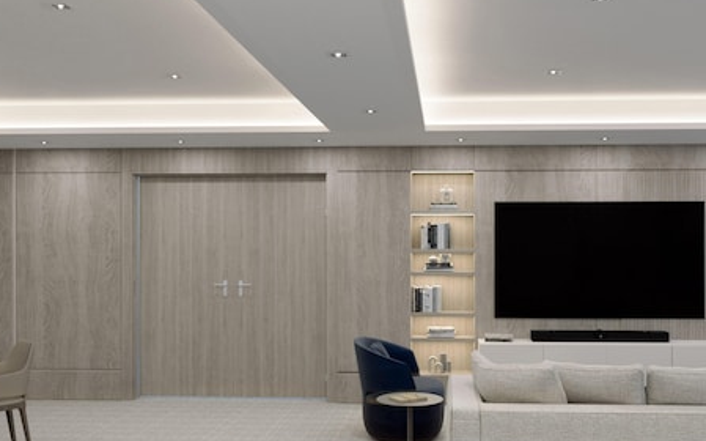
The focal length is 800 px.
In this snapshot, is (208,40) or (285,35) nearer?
(285,35)

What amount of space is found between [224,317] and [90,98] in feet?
8.42

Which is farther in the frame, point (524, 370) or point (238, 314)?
point (238, 314)

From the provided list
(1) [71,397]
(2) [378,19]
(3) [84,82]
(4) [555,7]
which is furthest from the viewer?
(1) [71,397]

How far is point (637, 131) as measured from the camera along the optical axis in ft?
23.3

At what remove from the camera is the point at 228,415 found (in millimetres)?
7547

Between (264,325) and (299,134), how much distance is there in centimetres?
216

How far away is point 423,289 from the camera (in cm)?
815

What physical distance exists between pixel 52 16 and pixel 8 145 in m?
3.97

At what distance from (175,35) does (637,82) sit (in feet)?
12.2

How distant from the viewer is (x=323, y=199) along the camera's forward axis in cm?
845

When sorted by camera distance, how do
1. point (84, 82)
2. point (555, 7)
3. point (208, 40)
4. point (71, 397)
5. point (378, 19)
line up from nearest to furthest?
point (378, 19) < point (555, 7) < point (208, 40) < point (84, 82) < point (71, 397)

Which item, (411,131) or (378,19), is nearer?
(378,19)

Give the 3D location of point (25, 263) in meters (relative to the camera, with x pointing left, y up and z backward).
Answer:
(3.42, -0.46, -8.61)

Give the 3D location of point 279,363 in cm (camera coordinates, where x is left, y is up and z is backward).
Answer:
(77, -150, -843)

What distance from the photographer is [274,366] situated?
843 cm

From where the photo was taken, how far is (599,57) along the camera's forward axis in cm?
566

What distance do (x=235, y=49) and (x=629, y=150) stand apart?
4.25 metres

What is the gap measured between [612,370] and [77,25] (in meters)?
3.76

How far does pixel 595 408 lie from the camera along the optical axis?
166 inches

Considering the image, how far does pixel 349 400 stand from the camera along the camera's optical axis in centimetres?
807

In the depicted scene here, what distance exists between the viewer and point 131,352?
27.6ft

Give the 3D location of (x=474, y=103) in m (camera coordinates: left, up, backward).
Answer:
(-1.13, 1.09, -7.43)
